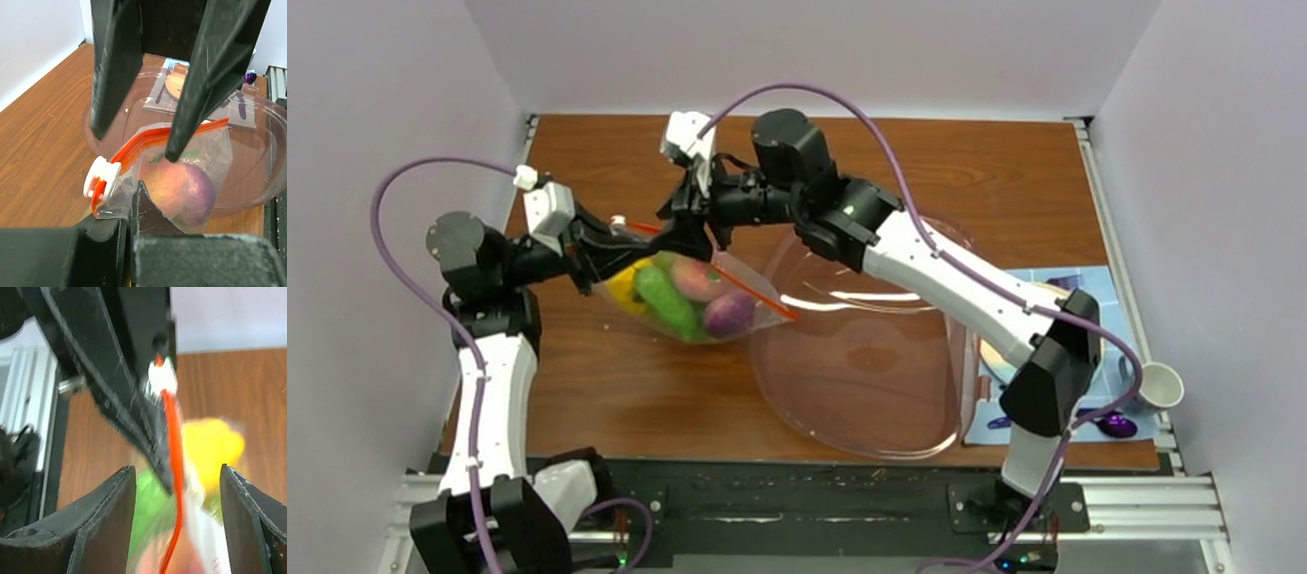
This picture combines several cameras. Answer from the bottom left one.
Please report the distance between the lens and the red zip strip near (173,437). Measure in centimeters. 16.3 cm.
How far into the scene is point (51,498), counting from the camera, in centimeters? 50.7 cm.
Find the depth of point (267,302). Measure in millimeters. 555 mm.
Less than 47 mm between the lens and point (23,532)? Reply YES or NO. NO.
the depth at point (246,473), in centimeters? 48.1 cm.
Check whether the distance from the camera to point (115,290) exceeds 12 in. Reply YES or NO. NO.
